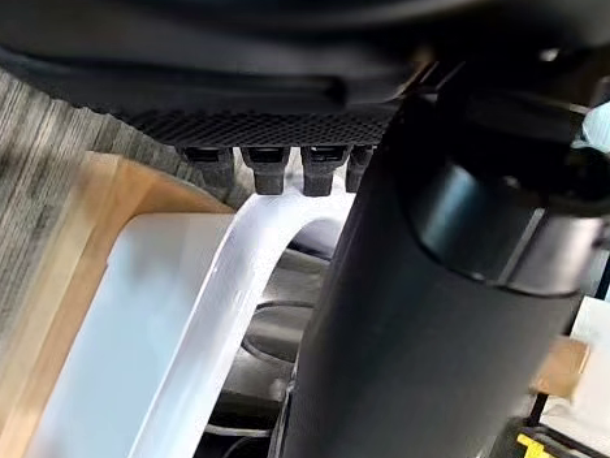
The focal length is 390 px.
Operator: What's the length of the vector from pixel column 596, row 223 to pixel column 418, row 198 in centimetres? Leave out the unit.
Robot: 2.6
Operator: From this vantage point, how far off is pixel column 418, row 198 in centimetres? Leave out the unit.
Robot: 6.6
Operator: Camera distance of pixel column 596, row 223 in centimetres? Leave out the unit.
Robot: 6.2
